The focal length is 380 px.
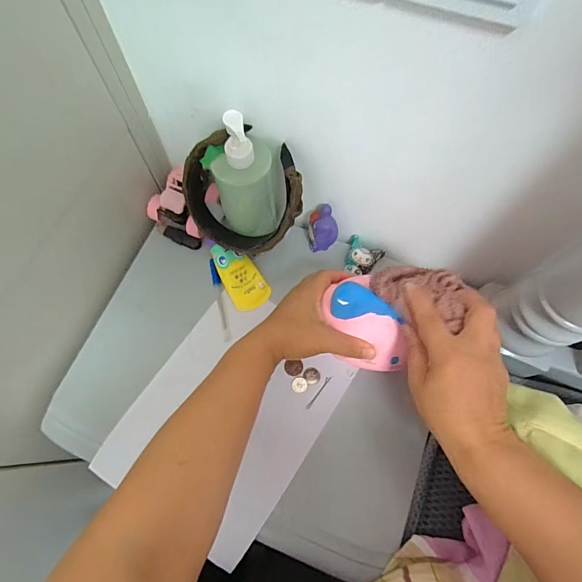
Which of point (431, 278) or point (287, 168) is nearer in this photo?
point (431, 278)

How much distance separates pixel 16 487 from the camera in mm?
526

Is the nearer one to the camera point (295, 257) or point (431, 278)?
point (431, 278)

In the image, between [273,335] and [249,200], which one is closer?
[273,335]

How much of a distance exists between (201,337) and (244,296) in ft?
0.258

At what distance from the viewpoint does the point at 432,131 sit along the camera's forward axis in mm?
440

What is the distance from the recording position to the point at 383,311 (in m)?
0.376

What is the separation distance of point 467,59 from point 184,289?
0.426m

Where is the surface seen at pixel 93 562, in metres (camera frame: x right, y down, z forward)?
(-0.116, 0.160, 0.225)

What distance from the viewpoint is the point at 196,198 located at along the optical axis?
48.7 cm

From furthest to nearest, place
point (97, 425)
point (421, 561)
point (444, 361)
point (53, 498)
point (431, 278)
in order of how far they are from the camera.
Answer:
point (53, 498)
point (97, 425)
point (421, 561)
point (431, 278)
point (444, 361)

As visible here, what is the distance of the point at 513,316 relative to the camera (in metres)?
0.393

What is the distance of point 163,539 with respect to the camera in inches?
9.77

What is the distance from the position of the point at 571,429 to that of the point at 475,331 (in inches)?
5.13

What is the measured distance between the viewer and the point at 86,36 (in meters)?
0.349

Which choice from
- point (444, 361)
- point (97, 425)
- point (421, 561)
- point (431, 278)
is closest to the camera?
point (444, 361)

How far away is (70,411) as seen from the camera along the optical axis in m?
0.488

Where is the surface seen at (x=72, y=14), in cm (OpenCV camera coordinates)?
(-18.7, -23.7, 32.8)

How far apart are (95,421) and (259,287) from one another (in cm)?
27.3

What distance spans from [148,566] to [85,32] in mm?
429

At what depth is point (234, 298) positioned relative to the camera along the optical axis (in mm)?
514

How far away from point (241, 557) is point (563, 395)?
0.440m

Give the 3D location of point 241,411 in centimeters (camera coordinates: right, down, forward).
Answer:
(-4.3, 10.5, 33.3)
